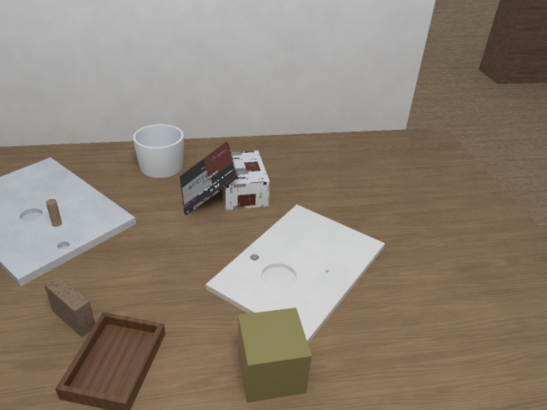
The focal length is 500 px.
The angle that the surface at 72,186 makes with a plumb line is 90°.
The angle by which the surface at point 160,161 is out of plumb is 5°.
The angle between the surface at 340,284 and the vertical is 90°.
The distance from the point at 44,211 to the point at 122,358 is 11in.
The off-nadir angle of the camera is 53°.
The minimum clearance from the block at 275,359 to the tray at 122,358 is 3in.
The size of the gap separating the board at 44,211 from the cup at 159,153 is 3in.
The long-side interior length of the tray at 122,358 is 3in.
